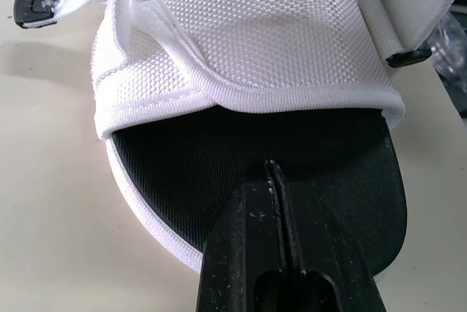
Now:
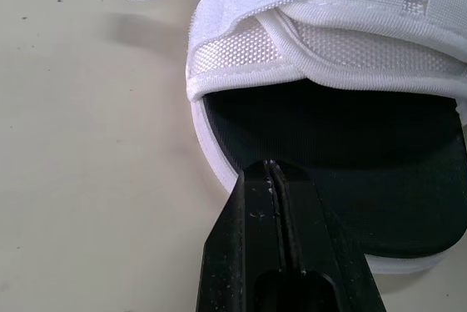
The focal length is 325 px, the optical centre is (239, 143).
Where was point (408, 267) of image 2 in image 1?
hidden
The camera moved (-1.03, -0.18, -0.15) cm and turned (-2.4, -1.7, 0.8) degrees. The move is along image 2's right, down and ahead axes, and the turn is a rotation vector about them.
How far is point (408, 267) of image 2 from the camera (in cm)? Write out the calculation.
In image 1: hidden, so can't triangulate
Depth by eye ≈ 9.7 cm
